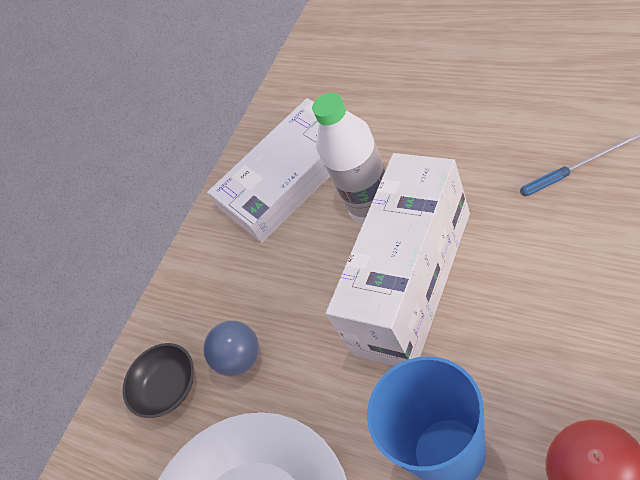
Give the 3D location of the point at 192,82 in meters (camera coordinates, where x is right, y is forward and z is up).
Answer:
(-0.430, 2.405, 0.531)

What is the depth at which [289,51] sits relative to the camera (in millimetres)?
1004

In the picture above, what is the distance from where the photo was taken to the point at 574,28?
85.1 centimetres

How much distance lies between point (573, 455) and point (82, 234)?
1886 mm

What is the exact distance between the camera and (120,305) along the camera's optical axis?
1.963 meters

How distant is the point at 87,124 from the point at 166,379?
1.904 metres

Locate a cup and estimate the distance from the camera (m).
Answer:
(429, 419), 0.634 m

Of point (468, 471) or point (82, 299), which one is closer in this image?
point (468, 471)

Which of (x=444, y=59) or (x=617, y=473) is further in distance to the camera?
(x=444, y=59)

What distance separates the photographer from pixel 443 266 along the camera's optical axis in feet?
2.311

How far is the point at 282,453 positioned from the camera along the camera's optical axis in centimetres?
66.8

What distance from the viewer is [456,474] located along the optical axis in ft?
1.813

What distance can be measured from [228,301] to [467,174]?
0.300 metres

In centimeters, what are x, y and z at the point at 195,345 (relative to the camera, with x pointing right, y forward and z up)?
(-13.6, 78.0, -11.5)

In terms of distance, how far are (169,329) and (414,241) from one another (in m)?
0.315

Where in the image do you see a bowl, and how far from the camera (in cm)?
[158, 380], 76.5 cm

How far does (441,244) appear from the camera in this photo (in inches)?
27.11

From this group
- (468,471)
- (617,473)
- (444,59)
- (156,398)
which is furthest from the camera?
(444,59)

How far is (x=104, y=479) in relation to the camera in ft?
2.380
